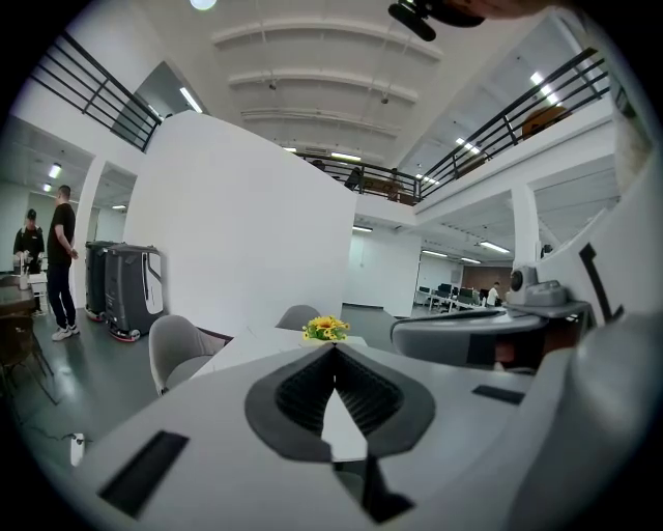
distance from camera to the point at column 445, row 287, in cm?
Close to 486.5 cm.
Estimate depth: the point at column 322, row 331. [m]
Looks like 0.667 m.
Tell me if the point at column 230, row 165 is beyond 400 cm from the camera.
no
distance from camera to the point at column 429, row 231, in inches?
Roughly 145.6 in.
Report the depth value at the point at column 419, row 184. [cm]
Its depth is about 344.6 cm.
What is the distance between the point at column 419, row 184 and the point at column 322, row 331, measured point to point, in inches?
It's about 169.3 in.
